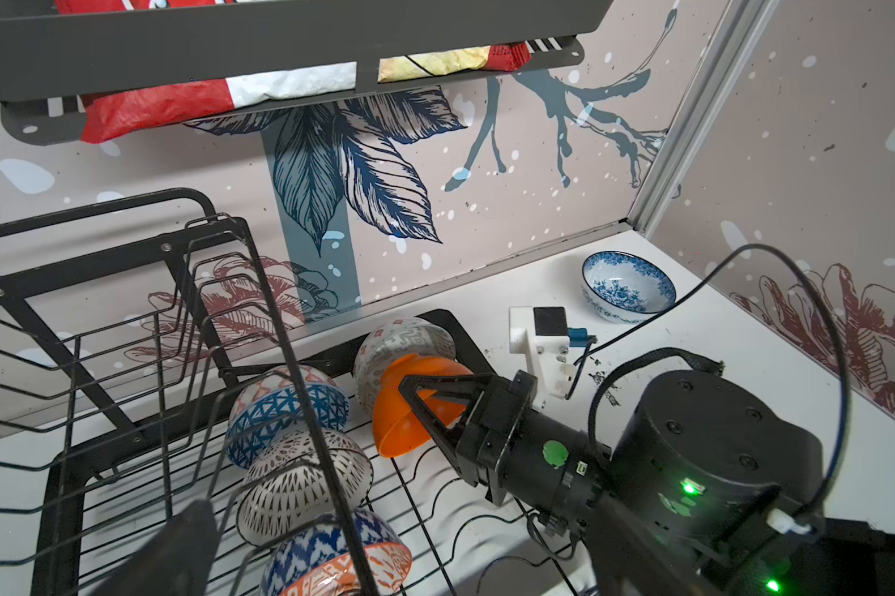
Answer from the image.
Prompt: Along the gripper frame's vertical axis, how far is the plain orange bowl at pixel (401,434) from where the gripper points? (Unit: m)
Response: down 0.177 m

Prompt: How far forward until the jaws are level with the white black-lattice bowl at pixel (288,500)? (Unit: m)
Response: approx. 0.151 m

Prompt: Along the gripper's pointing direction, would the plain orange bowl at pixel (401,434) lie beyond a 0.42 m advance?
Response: no

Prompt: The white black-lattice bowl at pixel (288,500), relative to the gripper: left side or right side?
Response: left

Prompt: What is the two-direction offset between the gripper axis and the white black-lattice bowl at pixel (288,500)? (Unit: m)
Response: left 0.091 m, down 0.197 m

